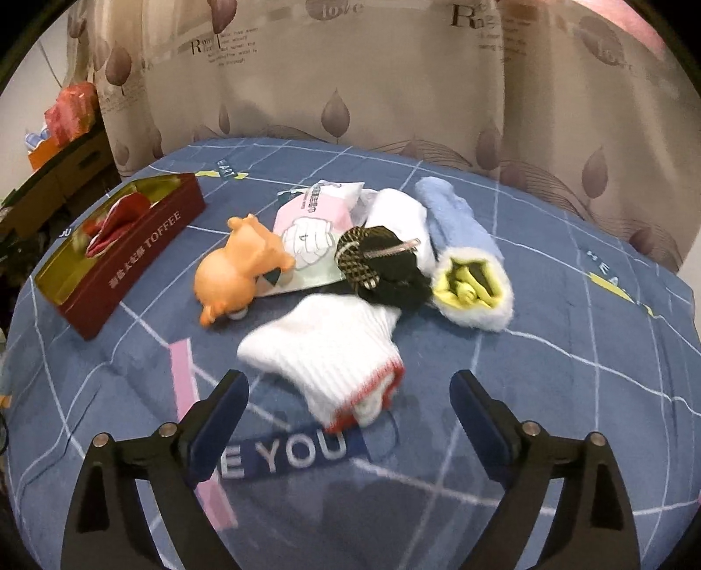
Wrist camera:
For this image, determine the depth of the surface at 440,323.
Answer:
7.4 in
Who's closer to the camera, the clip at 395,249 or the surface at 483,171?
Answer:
the clip at 395,249
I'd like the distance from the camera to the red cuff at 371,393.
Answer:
4.4 in
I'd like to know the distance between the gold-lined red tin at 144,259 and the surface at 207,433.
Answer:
9.9 in
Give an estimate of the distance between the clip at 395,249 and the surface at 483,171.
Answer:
11.6 in
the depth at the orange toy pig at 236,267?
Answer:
6.6 in
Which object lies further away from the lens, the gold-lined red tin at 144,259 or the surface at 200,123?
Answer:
the surface at 200,123
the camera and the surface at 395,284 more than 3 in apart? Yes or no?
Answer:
yes
